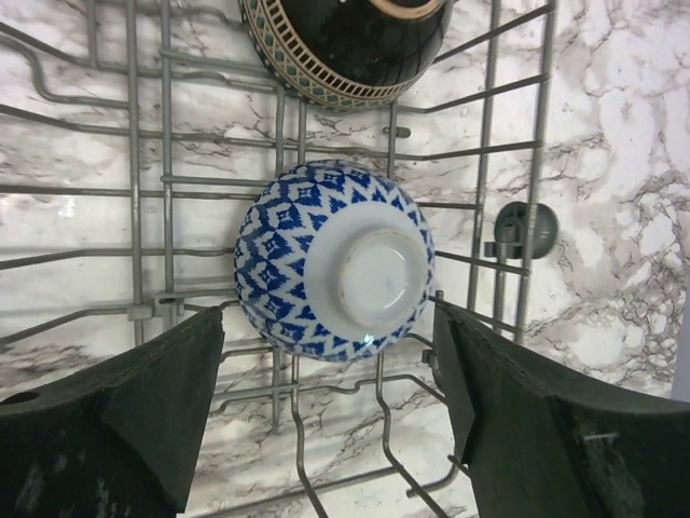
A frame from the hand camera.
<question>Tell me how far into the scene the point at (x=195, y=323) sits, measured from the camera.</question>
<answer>~12.7 centimetres</answer>
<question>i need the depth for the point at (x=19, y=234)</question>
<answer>~19.2 centimetres</answer>
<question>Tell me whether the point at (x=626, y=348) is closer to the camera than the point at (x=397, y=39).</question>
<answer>no</answer>
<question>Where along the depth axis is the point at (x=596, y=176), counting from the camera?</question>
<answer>~36.4 centimetres</answer>
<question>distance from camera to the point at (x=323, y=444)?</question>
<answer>~28.1 centimetres</answer>
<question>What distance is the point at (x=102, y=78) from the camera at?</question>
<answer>~19.6 centimetres</answer>
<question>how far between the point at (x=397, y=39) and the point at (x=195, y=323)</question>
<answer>~15.3 centimetres</answer>
